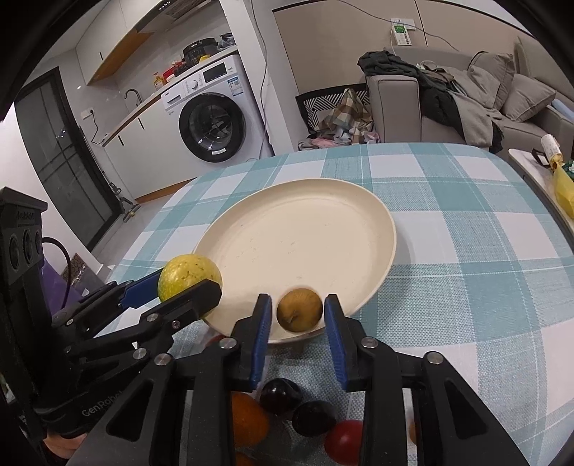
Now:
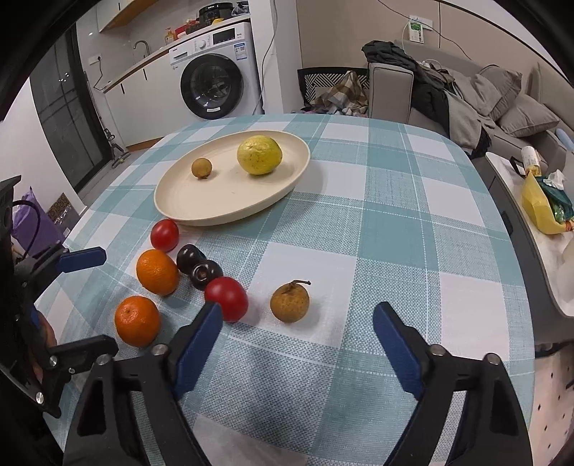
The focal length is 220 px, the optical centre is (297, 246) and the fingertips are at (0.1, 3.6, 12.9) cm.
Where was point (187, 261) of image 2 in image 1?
[281, 401]
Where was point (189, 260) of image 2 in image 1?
[282, 399]
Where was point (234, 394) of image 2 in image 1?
out of view
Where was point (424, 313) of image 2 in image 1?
[535, 381]
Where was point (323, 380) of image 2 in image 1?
out of view
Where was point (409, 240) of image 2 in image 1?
[512, 301]
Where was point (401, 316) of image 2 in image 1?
[520, 390]
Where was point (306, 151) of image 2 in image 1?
[383, 207]
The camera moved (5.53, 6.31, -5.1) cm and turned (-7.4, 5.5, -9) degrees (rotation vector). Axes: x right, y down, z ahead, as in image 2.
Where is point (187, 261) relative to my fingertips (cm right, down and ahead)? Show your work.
In image 1: (281, 401)
Lens distortion: too large to triangulate
Depth: about 16.3 cm
Right of the camera: about -8.9 cm
Down from the camera: about 1.2 cm
From the fingertips = (right, down, depth) - fingertips = (-8.9, 1.2, 16.3) - (0.1, 3.6, 12.9) = (-9.0, -2.4, 3.4) cm
Between the fingers? no
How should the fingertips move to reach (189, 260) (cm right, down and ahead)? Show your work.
In image 1: (282, 399)
Lens distortion: too large to triangulate
Depth: about 16.3 cm
Right of the camera: about -8.7 cm
Down from the camera: about 1.1 cm
From the fingertips = (right, down, depth) - fingertips = (-8.7, 1.1, 16.3) - (0.1, 3.6, 12.9) = (-8.8, -2.5, 3.4) cm
Between the fingers? no
